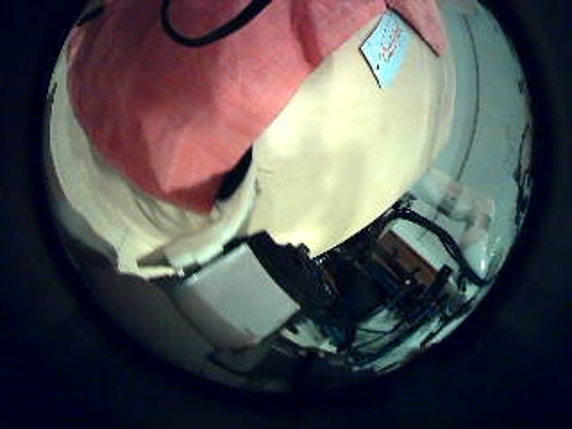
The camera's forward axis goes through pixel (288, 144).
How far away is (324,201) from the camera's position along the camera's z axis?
102 mm

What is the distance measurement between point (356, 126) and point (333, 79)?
0.121ft

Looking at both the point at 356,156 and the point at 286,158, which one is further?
the point at 356,156

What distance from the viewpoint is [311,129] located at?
0.245 ft

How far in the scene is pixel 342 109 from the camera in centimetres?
7.8

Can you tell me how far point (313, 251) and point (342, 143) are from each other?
136 mm

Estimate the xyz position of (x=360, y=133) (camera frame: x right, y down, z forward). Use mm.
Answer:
(52, -8, 91)

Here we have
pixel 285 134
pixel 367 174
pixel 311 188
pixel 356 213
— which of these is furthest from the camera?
pixel 356 213

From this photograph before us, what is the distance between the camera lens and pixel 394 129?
0.358 feet

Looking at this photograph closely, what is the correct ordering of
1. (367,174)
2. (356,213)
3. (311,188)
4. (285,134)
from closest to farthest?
(285,134), (311,188), (367,174), (356,213)

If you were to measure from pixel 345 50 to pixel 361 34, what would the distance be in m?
0.022

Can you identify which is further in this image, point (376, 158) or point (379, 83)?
point (376, 158)

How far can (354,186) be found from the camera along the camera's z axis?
11.2 cm

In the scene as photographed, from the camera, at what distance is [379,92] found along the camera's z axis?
86mm

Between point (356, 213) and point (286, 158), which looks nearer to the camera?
point (286, 158)

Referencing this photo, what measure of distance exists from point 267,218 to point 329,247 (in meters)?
0.127

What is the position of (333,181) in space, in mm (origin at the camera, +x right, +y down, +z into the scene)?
(34, 28, 97)

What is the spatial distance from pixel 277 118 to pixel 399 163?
168 mm

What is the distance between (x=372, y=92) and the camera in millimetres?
83

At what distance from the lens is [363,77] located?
76 millimetres

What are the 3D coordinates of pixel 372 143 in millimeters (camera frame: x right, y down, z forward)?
(71, -1, 101)

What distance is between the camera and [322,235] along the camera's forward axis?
0.124m

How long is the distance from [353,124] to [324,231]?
110mm
